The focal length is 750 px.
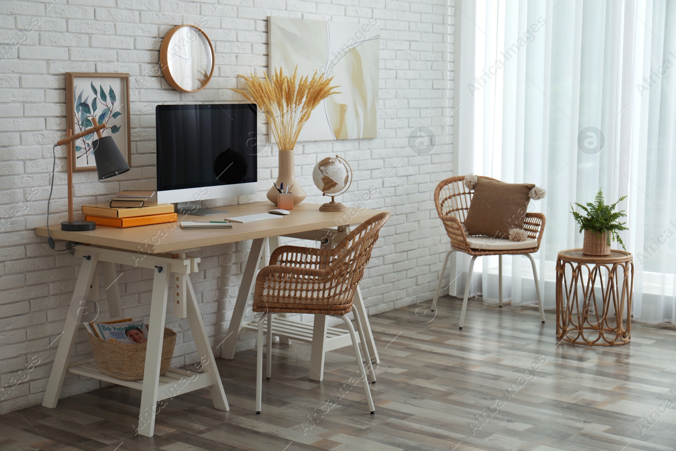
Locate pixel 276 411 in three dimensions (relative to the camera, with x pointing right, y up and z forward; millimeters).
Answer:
(-246, -740, 2984)

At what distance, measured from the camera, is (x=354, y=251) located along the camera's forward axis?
2.87 metres

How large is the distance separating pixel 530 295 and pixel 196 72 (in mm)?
2559

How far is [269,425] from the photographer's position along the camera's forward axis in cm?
283

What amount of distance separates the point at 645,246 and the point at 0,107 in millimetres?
3430

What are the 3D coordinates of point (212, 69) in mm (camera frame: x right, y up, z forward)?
(-586, 732, 3512)

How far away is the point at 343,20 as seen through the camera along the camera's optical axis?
4203mm

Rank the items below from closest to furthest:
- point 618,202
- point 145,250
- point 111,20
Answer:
point 145,250 < point 111,20 < point 618,202

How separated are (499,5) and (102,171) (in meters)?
2.95

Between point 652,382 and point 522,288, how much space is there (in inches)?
59.4

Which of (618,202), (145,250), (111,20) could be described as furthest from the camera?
(618,202)

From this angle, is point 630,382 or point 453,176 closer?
point 630,382

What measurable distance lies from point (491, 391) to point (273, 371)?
1006 mm

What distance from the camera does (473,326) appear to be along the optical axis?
4262 mm

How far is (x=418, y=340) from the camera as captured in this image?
3.99 m

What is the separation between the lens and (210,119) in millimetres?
3369

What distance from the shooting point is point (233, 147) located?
11.5 ft

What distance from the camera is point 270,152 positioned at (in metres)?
3.88

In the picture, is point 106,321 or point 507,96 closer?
point 106,321

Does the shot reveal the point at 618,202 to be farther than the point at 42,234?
Yes

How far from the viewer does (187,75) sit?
135 inches

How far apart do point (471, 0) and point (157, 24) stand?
7.61ft

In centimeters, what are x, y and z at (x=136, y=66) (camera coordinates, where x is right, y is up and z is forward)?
(-87, 68, 324)
